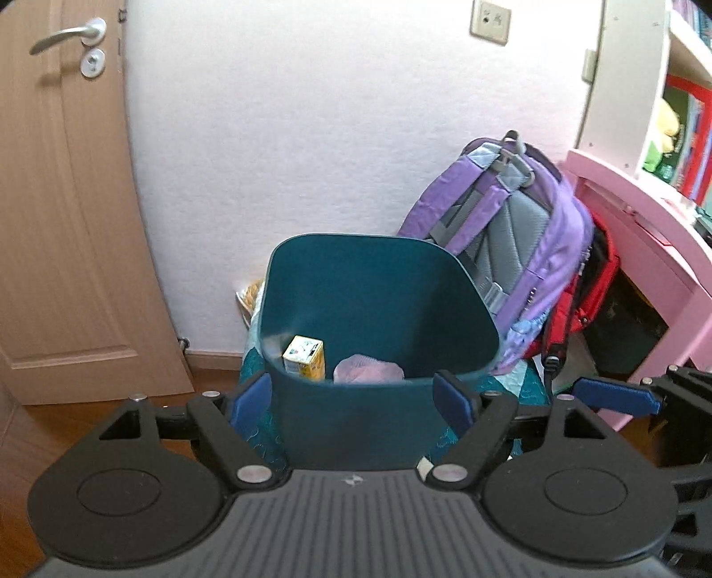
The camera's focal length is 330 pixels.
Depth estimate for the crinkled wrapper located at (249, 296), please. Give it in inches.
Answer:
30.9 in.
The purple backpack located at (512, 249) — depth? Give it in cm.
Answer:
44.4 cm.
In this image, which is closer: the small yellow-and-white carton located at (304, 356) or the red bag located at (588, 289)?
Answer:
The small yellow-and-white carton.
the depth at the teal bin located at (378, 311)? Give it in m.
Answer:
0.482 m.
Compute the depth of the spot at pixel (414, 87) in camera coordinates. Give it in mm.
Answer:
540 mm.
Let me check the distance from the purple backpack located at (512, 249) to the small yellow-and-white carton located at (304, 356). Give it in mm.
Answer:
333 mm.
